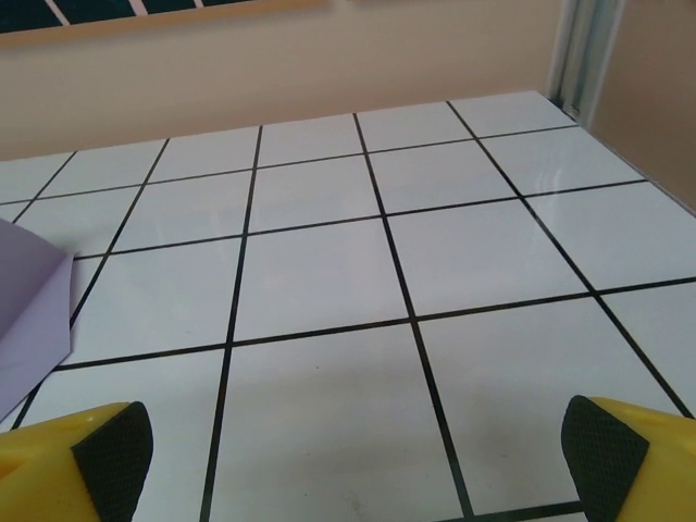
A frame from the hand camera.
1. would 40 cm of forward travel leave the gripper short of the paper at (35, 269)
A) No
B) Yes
A)
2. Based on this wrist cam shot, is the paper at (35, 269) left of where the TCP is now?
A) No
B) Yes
B)
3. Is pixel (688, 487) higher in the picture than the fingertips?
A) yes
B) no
B)
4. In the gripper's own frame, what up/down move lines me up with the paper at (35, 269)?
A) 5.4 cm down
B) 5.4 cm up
A)
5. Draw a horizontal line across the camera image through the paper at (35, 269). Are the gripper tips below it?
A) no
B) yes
B)
